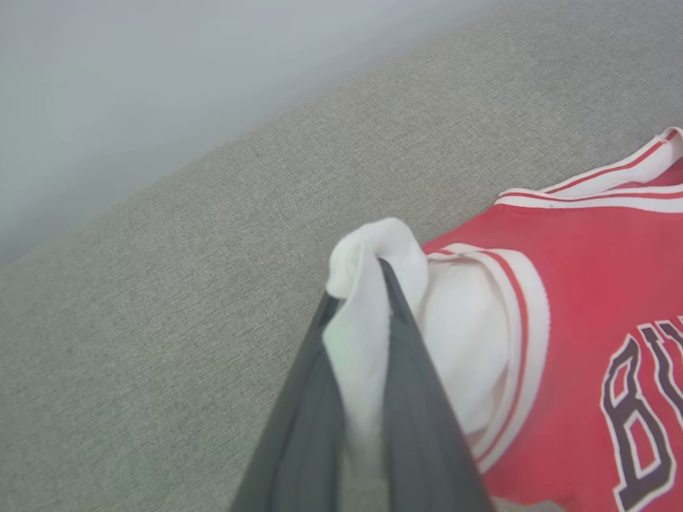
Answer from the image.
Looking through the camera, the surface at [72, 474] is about 20.1 cm away.
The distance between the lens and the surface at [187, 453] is 19.6 cm.
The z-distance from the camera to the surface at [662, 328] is 15.7 cm.
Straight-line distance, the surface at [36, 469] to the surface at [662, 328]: 34.6 cm.
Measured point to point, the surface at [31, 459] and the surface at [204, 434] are 10.3 cm apart.
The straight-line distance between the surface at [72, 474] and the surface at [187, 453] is 6.6 cm.
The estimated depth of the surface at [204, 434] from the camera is 19.8 cm.
